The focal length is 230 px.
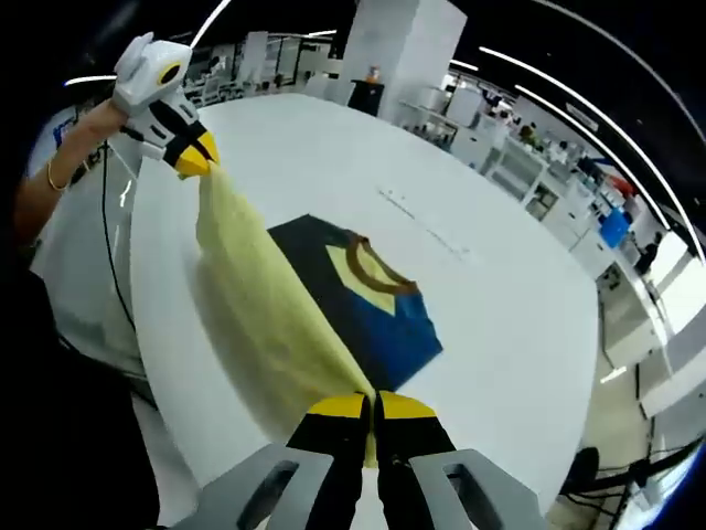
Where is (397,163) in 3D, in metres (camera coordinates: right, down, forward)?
(0.098, -0.384, 0.673)

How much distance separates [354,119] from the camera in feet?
3.138

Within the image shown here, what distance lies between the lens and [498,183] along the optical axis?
180.4cm

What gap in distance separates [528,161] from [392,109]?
66.56 inches

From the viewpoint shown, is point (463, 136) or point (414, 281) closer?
point (414, 281)

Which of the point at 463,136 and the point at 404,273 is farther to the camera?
the point at 463,136

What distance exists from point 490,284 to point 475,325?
0.392 feet

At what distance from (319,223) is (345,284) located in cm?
14.2

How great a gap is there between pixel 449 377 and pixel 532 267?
43.7 cm

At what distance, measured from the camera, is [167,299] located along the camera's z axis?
253 mm

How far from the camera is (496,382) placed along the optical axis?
0.298m

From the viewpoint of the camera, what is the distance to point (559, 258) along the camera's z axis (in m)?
0.615

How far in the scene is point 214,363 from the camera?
229 mm

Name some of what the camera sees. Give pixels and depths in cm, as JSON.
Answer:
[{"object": "garment", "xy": [353, 297], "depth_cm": 32.9}, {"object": "tabletop", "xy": [496, 331], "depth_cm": 35.8}]

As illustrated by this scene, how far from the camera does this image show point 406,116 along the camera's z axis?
2.357m

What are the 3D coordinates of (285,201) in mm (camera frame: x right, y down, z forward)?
(-166, -168, 435)

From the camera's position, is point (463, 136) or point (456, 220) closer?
point (456, 220)

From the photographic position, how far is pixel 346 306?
0.318 meters
